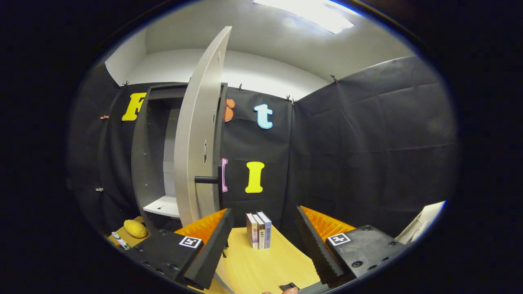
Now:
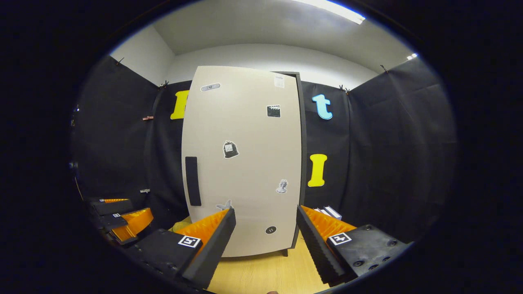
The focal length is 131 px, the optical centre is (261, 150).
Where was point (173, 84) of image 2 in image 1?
[132, 85]
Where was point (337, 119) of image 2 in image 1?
[278, 128]
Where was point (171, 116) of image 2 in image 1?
[123, 118]
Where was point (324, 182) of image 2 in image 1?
[262, 189]
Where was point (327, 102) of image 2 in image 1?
[269, 112]
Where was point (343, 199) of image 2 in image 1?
[285, 206]
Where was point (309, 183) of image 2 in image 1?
[247, 190]
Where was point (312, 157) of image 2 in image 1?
[248, 164]
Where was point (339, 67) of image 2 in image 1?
[292, 79]
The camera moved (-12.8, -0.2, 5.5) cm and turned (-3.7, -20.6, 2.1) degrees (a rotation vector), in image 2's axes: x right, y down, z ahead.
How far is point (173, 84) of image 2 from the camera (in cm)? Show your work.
Same point in image 1: (132, 85)
Lens distortion: too large to triangulate
Depth by eye ~ 83.8 cm
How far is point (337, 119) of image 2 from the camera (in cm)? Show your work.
Same point in image 1: (278, 128)
Lens distortion: too large to triangulate
Depth by eye ~ 104.4 cm
